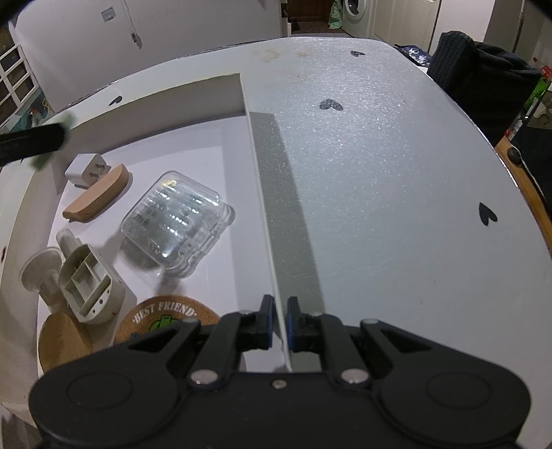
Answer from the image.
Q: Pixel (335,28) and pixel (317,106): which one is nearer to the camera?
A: That's pixel (317,106).
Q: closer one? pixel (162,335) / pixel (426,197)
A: It's pixel (162,335).
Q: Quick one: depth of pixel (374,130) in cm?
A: Maybe 25.0 cm.
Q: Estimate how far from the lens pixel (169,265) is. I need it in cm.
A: Close to 18.4 cm.
